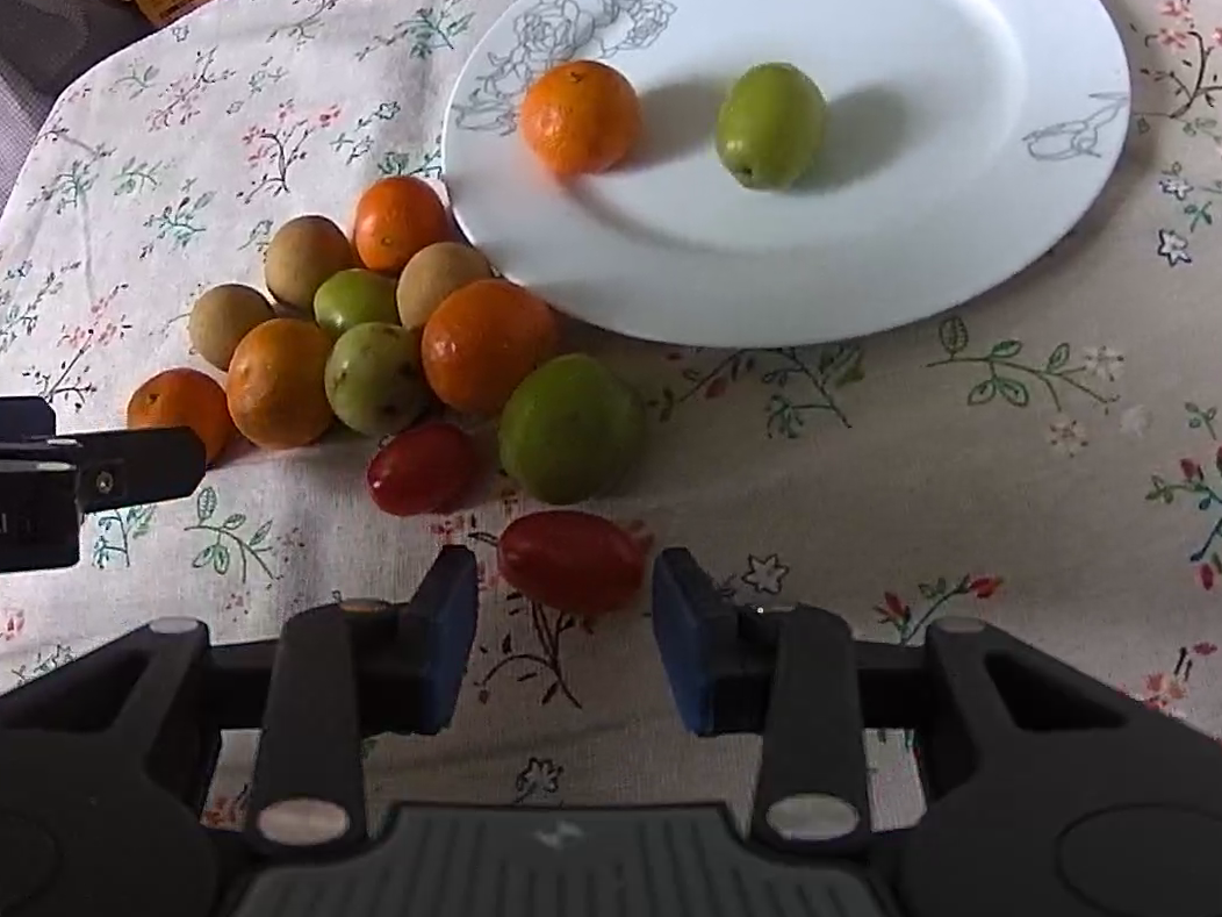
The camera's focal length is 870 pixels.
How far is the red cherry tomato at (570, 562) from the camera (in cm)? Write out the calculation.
True span ≈ 2.1 cm
Edge pixels: (558, 611), (583, 511)
Span in the image = √((583 − 558)² + (611 − 511)²) = 103 px
Depth = focal length × true span ÷ span in the image = 870 × 2.1 ÷ 103 = 17.7 cm
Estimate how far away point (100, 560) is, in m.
0.238
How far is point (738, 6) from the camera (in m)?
0.269
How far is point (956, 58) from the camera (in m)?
0.224
